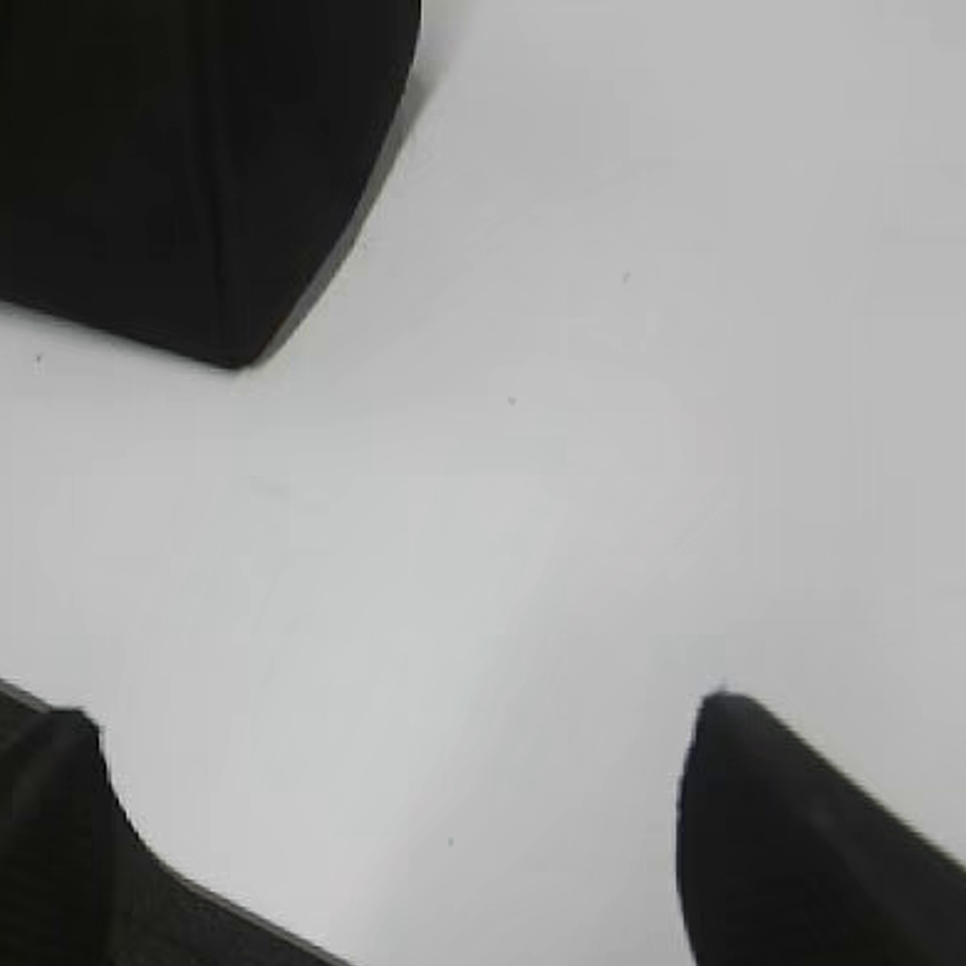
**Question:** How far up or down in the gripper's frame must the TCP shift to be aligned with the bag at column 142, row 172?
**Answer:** It's 3.0 cm up.

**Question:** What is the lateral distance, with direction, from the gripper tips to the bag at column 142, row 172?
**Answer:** Maybe 6.5 cm left.

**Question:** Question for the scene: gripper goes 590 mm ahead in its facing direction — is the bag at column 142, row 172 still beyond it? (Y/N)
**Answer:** N

